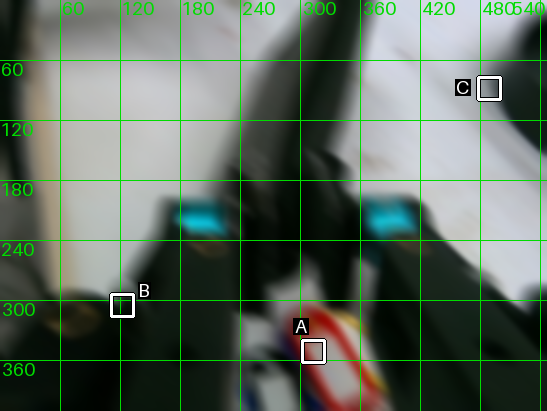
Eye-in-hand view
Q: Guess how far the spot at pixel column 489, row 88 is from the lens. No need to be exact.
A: 27 centimetres
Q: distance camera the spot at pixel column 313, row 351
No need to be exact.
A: 15 centimetres
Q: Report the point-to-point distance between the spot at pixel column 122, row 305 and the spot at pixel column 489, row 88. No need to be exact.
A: 29 centimetres
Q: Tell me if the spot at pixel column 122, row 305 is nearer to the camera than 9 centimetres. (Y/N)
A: Y
